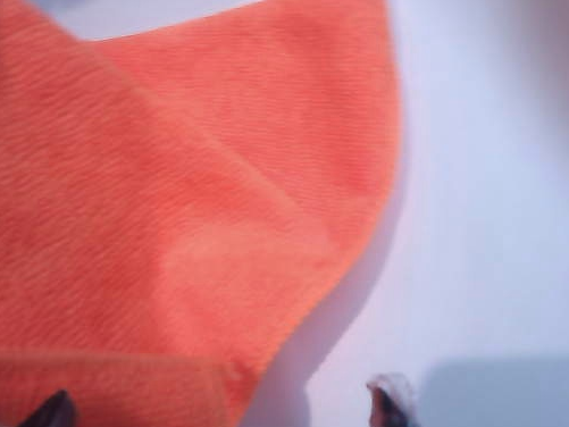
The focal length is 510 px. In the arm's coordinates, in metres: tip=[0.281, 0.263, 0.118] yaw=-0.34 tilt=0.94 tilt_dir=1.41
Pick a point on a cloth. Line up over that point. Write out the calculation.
Cloth: at (155, 200)
Spot straight below the gripper: (308, 399)
Offset right in the picture: about -0.042 m
Offset up in the picture: about 0.059 m
Picture right, in the arm's axes = (cos(yaw), sin(yaw)) = (cos(-0.34), sin(-0.34)) = (0.943, -0.333)
Picture up, in the arm's axes = (-sin(yaw), cos(yaw)) = (0.333, 0.943)
Move = offset right * picture right + offset up * picture up = -0.042 * (0.943, -0.333) + 0.059 * (0.333, 0.943) = (-0.020, 0.070) m
New position = tip + move = (0.281, 0.263) + (-0.020, 0.070) = (0.261, 0.333) m
Distance to move = sqrt((-0.020)^2 + 0.070^2) = 0.073 m
Lined up before the move (within 0.02 m)? 0.073 >= 0.02, so no
